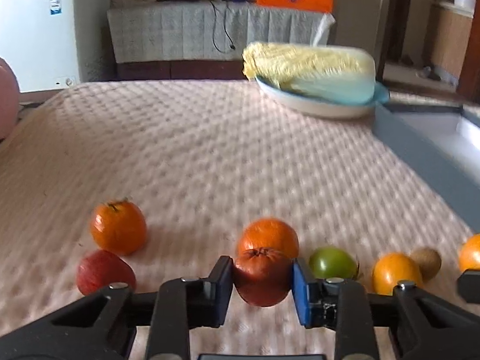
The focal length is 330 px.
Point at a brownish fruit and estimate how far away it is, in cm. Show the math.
Pixel: (262, 274)
Opposite edges: (262, 248), (262, 306)
Span in pixels = 306 - 248 = 58 px
True span ≈ 2.7 cm
Distance = focal length · true span / span in pixels = 330 · 2.7 / 58 = 15.4 cm
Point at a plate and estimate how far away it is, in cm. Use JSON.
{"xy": [311, 106], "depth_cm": 41.4}
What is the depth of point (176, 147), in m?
0.34
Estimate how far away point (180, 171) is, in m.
0.30
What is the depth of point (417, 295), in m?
0.09
